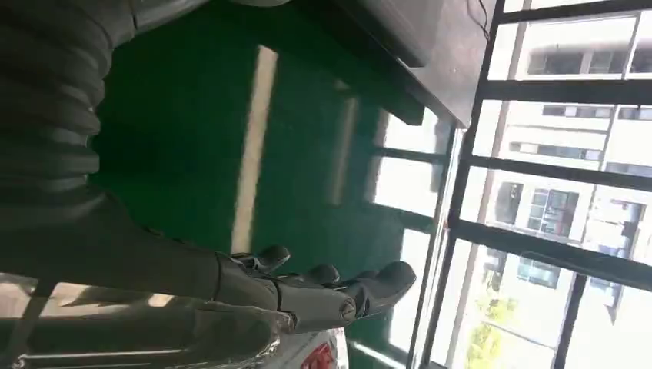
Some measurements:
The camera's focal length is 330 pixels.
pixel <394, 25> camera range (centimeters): 34.9
